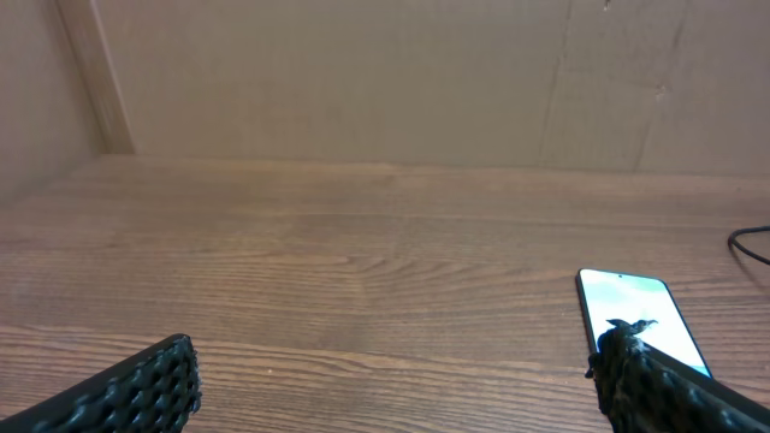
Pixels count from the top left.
Distance from the claw tips to the phone is estimated at 32.7 cm.
